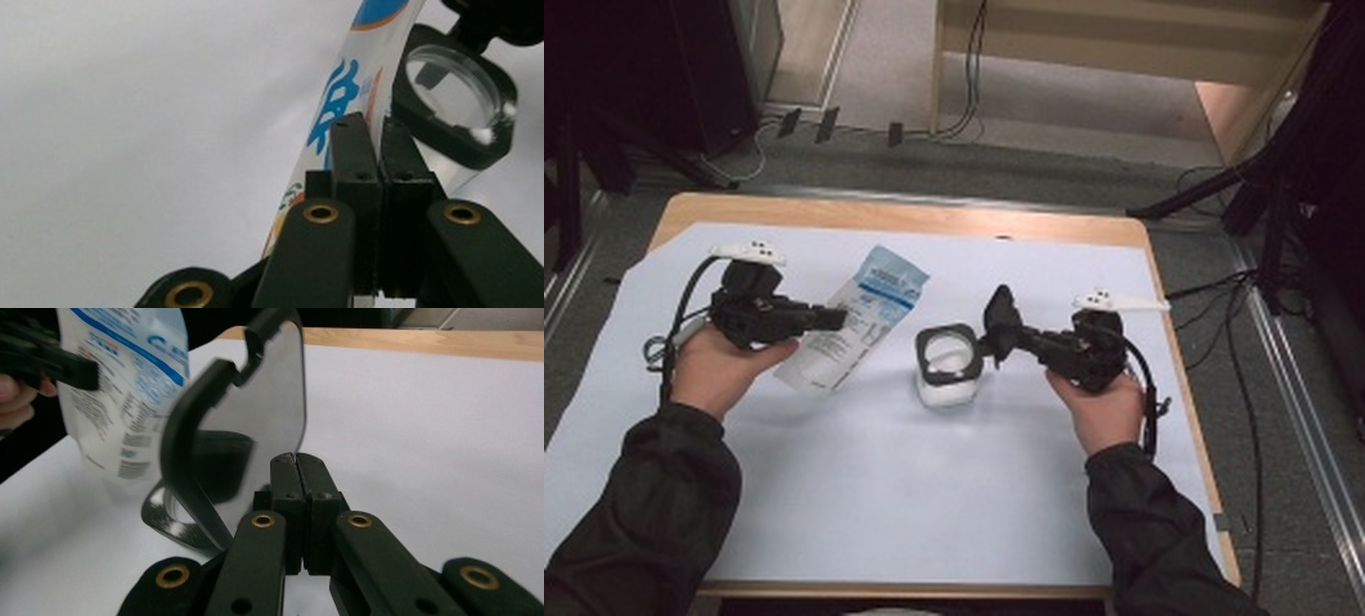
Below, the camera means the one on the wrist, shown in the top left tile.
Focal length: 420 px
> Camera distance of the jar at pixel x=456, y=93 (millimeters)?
Along the camera's viewing axis, the jar at pixel x=456, y=93 is 220 mm out.
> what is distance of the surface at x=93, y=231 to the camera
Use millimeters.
Judging by eye, the surface at x=93, y=231 is 210 mm from the camera.
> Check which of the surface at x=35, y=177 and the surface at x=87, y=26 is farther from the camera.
Between the surface at x=35, y=177 and the surface at x=87, y=26, the one lying at greater depth is the surface at x=87, y=26.
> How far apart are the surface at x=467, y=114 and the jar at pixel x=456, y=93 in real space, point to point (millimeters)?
The straight-line distance between the surface at x=467, y=114 and the jar at pixel x=456, y=93 is 15 mm.
